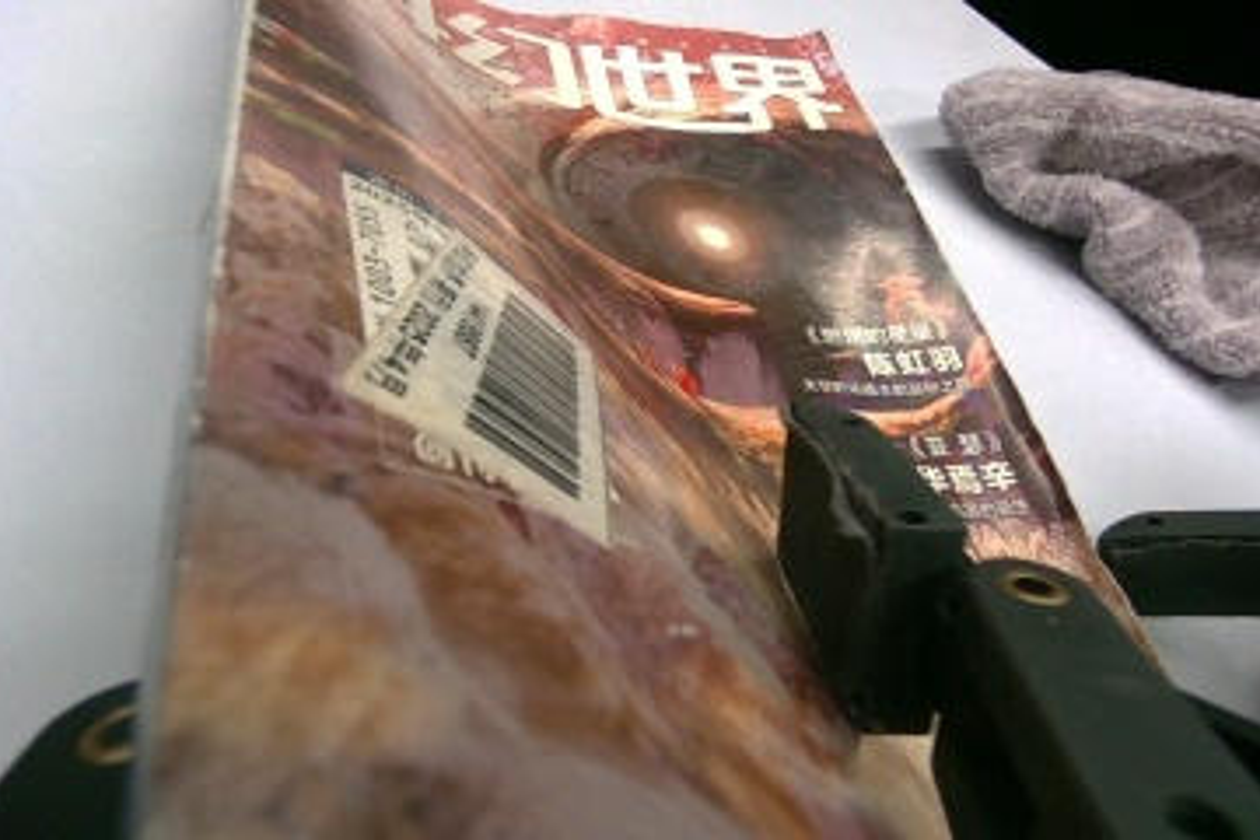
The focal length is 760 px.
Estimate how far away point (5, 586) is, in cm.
10.2
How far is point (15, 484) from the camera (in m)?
0.111
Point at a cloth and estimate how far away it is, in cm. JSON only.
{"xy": [1163, 194], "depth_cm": 26.4}
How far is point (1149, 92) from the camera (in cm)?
25.5
